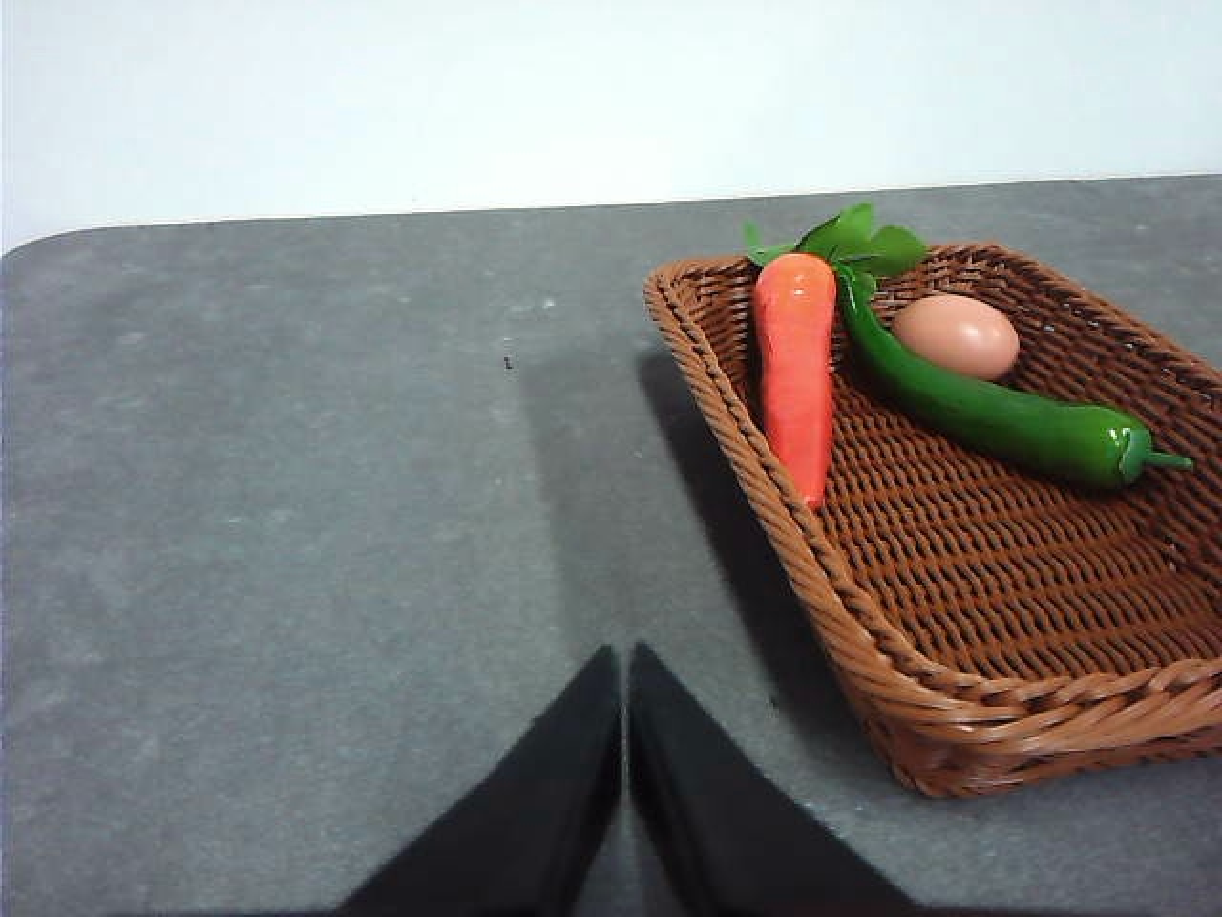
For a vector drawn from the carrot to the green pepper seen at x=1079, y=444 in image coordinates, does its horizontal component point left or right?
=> right
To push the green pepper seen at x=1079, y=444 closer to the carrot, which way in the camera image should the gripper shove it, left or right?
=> left
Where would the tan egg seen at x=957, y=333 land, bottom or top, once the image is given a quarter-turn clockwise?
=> bottom
